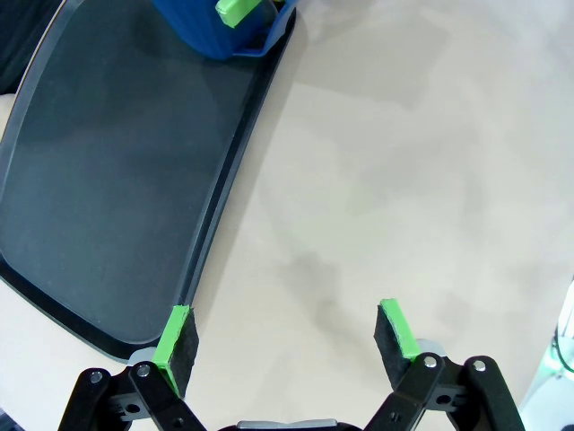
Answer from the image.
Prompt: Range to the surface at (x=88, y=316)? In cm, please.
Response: About 23.4 cm from the camera.

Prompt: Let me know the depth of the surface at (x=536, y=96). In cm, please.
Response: Its depth is about 20.9 cm.

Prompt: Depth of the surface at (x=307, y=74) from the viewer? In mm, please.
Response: Approximately 225 mm.

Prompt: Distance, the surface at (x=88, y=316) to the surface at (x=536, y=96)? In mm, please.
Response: It comes to 436 mm.

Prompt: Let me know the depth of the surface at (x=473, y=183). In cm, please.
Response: Its depth is about 21.5 cm.

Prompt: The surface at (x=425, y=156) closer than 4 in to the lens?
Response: Nope

